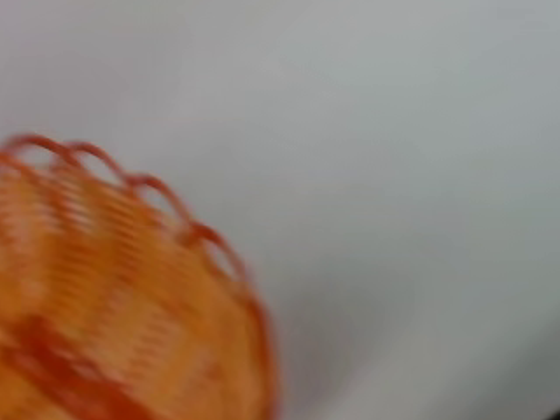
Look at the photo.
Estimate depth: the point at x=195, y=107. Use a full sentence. In this image, the depth of the point at x=195, y=107 is roughly 447 mm.
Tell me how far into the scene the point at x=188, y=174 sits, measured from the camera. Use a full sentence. The distance between the lens and the point at x=188, y=174 is 432 mm.
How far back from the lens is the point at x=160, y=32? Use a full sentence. Measured from the camera, the point at x=160, y=32 is 470 mm away.
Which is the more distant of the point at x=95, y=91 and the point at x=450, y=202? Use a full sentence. Between the point at x=95, y=91 and the point at x=450, y=202, the object deeper in the scene is the point at x=95, y=91.
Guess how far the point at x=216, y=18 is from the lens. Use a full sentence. The z-distance from the camera to the point at x=216, y=18 is 464 mm.
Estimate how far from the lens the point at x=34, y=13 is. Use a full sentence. Relative to the camera, the point at x=34, y=13 sits at a depth of 499 mm.
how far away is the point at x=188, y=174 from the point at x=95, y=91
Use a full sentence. Taking depth into account, the point at x=95, y=91 and the point at x=188, y=174 are 67 mm apart.
